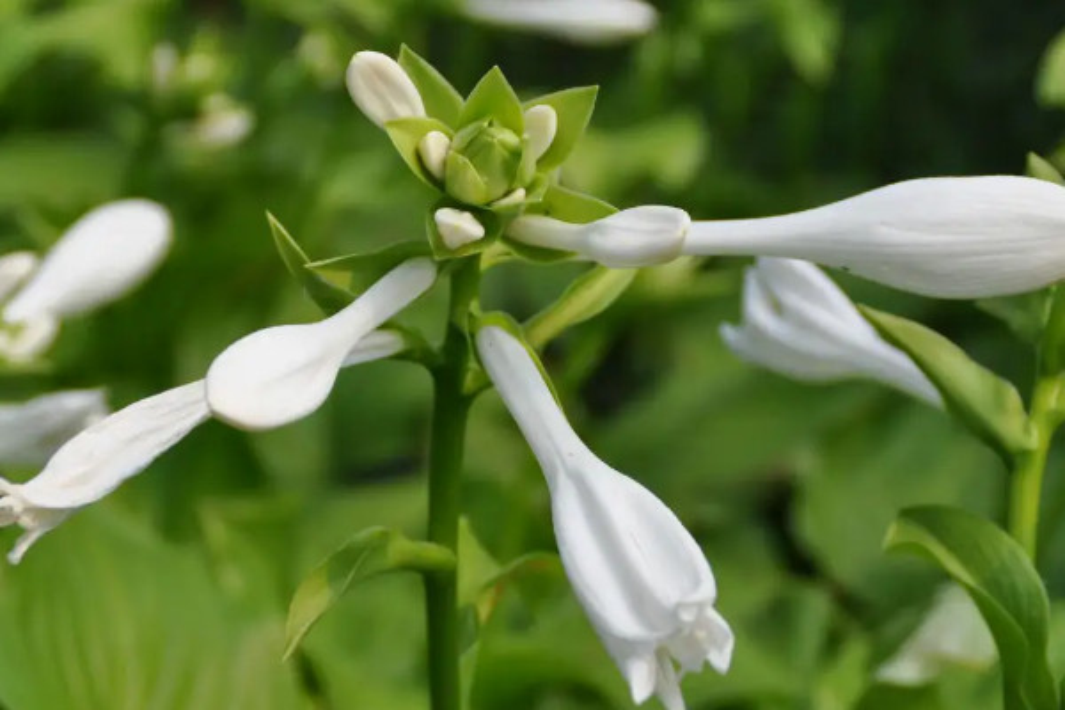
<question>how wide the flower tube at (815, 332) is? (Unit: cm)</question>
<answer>Around 2.3 cm, I'd say.</answer>
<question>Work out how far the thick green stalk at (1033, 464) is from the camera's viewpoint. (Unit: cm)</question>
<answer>Roughly 48.1 cm.</answer>
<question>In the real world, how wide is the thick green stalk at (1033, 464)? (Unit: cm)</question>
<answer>About 0.7 cm.</answer>
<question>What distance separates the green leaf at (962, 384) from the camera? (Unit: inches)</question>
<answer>The camera is 18.7 in from the green leaf at (962, 384).</answer>
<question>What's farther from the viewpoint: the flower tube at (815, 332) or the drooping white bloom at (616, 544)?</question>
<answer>The flower tube, it's more distant.</answer>
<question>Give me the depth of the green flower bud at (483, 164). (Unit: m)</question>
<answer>Estimated at 0.429 m.</answer>
